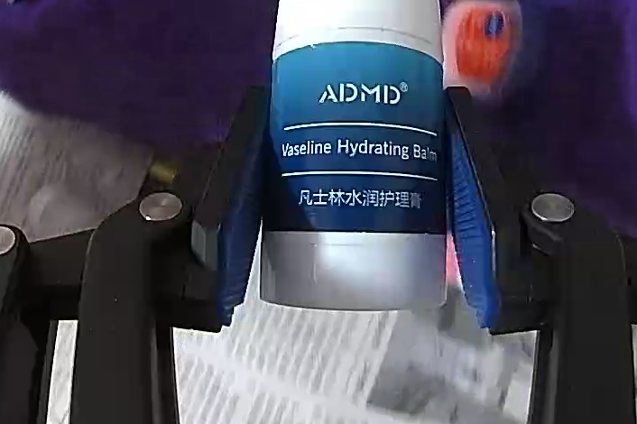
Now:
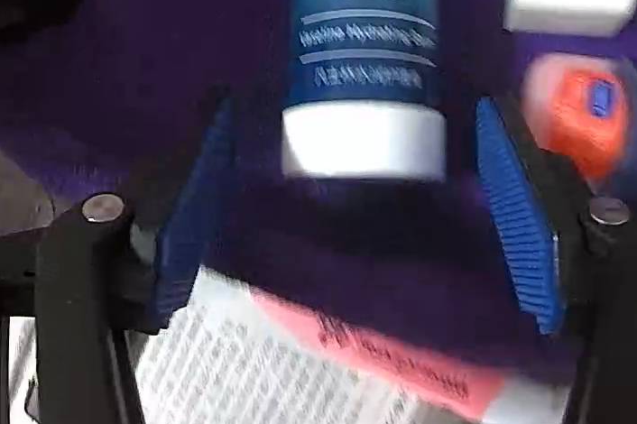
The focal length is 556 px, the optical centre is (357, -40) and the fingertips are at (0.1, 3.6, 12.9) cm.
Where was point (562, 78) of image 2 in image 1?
[466, 15]
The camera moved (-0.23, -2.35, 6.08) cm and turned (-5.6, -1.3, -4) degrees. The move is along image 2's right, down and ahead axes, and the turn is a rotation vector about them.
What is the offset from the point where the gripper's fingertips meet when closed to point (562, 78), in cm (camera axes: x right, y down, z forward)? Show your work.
Same point in image 1: (466, 15)
Lens distortion: large, but it mostly cancels out here
Without the rotation = (466, 15) rotated by (5.6, 1.3, 4) degrees = (476, -31)
Parallax in y = -31 - 78 = -109 px
Pixels from centre = -31 - (-40) = 9 px
Depth = (focal length · move down - pixels from centre · move ahead) / parallax = (556 · (-2.35) - 9 · 6.08) / (-109) = (-1306.6 - 54.72) / (-109) = -1361.32 / (-109) = 12.5 cm
Right of the camera ≈ 4.9 cm
Down from the camera ≈ 2.8 cm
Offset = (right, down, depth) - fingertips = (4.9, 2.8, 12.5) - (0.1, 3.6, 12.9) = (4.8, -0.8, -0.4) cm
Between the fingers? maybe
